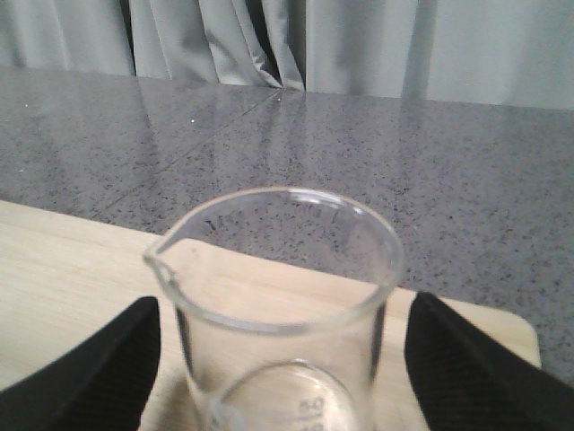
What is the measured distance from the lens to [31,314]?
15.7cm

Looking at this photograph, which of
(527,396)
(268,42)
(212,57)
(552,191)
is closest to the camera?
(527,396)

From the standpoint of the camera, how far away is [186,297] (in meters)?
0.148

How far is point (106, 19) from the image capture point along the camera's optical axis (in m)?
0.544

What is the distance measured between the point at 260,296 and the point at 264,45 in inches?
15.29

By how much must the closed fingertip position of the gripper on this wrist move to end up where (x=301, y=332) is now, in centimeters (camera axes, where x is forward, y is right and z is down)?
(2.6, 0.3, 0.9)

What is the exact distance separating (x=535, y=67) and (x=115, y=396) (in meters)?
0.451

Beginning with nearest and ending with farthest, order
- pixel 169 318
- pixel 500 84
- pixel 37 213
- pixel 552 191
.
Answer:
pixel 169 318
pixel 37 213
pixel 552 191
pixel 500 84

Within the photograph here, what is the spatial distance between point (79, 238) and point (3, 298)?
0.042m

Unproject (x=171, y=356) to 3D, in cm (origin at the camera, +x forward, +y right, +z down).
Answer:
(13.6, -3.6, 4.6)

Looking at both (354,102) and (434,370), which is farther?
(354,102)

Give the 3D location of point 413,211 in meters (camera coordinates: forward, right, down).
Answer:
(0.254, 0.071, 0.003)

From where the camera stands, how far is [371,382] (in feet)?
0.422

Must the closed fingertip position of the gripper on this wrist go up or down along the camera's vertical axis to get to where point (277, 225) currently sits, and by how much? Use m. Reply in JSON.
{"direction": "up", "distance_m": 0.021}

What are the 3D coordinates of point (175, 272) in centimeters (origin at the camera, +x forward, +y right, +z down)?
(17.4, -4.6, 2.6)

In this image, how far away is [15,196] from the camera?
0.276 m

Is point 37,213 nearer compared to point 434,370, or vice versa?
point 434,370

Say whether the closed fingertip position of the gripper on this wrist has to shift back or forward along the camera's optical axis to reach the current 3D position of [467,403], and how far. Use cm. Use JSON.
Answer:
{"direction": "back", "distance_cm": 3.5}

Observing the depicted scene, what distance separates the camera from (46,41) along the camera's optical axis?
1.967ft

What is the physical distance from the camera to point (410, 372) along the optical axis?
11.4 cm

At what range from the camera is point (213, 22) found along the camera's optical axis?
0.496m

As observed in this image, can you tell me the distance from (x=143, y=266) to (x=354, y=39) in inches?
14.52

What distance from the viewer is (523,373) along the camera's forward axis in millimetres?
77

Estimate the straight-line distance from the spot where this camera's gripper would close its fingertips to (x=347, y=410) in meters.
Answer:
0.029

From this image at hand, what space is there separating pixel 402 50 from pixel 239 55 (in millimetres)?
180

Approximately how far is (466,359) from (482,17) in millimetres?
423
